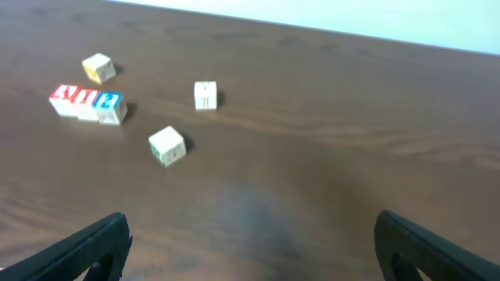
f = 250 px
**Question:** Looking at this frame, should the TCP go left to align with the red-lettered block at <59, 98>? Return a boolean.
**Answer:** true

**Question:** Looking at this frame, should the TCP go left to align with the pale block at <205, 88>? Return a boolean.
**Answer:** true

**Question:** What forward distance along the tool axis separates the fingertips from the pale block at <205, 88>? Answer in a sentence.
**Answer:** The fingertips would draw level with the pale block at <205, 88> after a forward move of 28.3 centimetres.

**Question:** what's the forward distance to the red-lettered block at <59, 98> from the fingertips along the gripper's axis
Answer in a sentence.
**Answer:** Along where the gripper points, the separation between its tips and the red-lettered block at <59, 98> is 24.1 centimetres.

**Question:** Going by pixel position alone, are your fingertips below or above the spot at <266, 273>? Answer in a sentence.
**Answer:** The fingertips appear above the spot at <266, 273> in the camera image.

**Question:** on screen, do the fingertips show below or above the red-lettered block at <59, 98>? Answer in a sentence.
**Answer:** In the frame, the fingertips are below the red-lettered block at <59, 98>.

